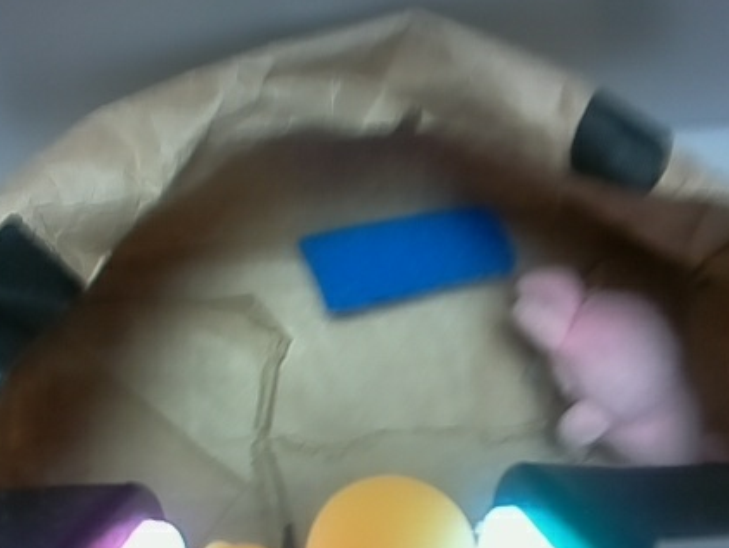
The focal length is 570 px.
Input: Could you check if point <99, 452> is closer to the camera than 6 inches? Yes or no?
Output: No.
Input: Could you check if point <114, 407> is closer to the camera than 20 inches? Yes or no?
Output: Yes.
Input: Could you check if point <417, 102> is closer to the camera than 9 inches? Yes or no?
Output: Yes.
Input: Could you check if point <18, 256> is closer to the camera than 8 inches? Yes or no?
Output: Yes.
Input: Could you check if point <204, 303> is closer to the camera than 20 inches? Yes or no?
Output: Yes.
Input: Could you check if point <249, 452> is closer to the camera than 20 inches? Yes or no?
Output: Yes.
